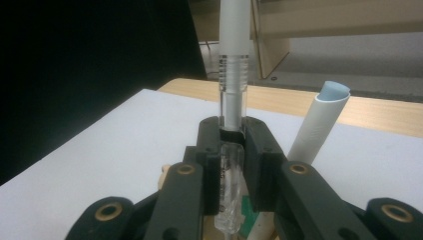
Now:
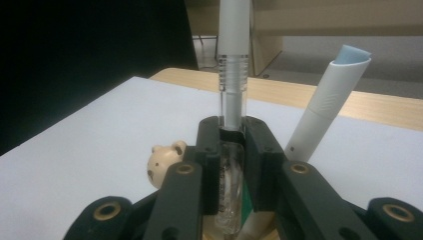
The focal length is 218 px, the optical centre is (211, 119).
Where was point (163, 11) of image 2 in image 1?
[169, 20]
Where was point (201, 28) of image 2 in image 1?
[207, 34]
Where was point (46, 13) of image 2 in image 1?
[60, 30]
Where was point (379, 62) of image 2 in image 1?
[390, 59]
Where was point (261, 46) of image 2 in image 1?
[268, 49]
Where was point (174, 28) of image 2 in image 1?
[180, 36]
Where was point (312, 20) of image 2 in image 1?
[318, 21]
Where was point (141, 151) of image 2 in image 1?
[152, 163]
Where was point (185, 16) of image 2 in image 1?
[190, 24]
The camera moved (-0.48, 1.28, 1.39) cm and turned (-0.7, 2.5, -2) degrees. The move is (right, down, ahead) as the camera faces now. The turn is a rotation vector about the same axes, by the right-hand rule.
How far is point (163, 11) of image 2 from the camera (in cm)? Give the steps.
In image 1: (169, 20)
Lens distortion: small
Corrected for the turn = (169, 20) rotated by (0.7, -2.5, 2) degrees = (162, 14)
Shift in y = 14 − 11 = 3 px, too small to triangulate
Depth by eye ≈ 112.7 cm
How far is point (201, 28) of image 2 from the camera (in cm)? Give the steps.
In image 1: (207, 34)
Lens distortion: small
Corrected for the turn = (207, 34) rotated by (0.7, -2.5, 2) degrees = (200, 31)
Shift in y = 31 − 28 = 3 px, too small to triangulate
Depth by eye ≈ 175.3 cm
